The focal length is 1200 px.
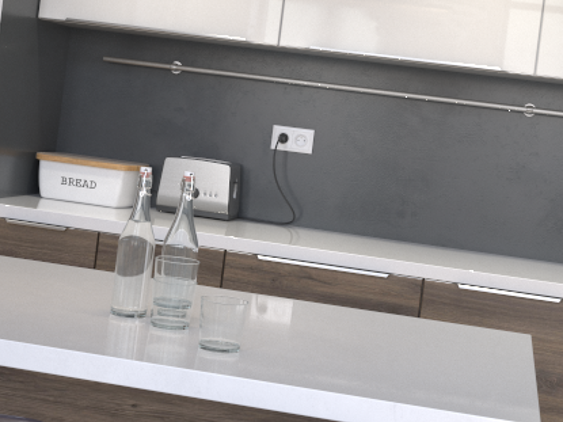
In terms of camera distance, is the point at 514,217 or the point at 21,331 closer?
the point at 21,331

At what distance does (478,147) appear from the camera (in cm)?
408

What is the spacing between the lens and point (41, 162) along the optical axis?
410 centimetres

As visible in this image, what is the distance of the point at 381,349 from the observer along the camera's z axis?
2.15 m

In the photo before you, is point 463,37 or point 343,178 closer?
point 463,37

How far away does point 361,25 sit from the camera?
381 cm

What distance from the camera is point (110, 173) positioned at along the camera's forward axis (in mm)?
4056

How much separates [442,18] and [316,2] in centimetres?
41

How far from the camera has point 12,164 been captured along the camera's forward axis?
4002 mm

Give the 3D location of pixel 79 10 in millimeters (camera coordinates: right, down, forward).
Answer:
(-671, -667, 3979)

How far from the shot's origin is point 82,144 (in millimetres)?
4341

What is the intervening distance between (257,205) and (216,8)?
0.73 m

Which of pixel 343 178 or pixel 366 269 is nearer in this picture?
pixel 366 269

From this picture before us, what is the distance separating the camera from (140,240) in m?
2.14

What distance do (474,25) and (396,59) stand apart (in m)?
0.27

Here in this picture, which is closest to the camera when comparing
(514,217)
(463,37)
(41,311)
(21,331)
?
(21,331)

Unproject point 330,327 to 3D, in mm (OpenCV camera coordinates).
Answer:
(93, 220, 2302)

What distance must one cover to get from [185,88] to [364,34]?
2.51ft

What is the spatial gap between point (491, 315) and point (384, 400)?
1810 mm

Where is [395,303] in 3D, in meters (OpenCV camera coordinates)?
(0.34, 0.27, 3.56)

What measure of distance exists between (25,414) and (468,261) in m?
1.98

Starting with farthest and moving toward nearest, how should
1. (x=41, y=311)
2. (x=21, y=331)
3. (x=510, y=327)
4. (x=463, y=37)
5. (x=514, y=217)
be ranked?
(x=514, y=217) → (x=463, y=37) → (x=510, y=327) → (x=41, y=311) → (x=21, y=331)

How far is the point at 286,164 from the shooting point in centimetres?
420
